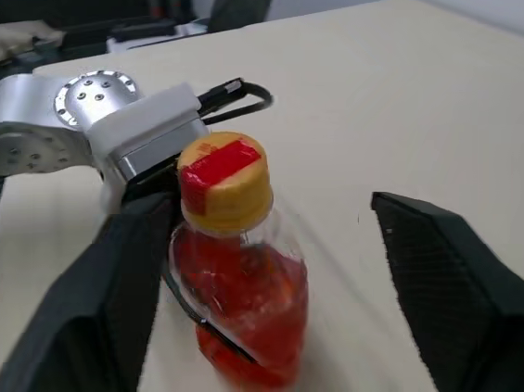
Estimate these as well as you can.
Looking at the picture, what's the actual width of the cap?
A) 2.8 cm
B) 6.0 cm
Answer:
A) 2.8 cm
Please report the distance between the lens and the cap.
A) 11.2 cm
B) 21.3 cm
Answer:
A) 11.2 cm
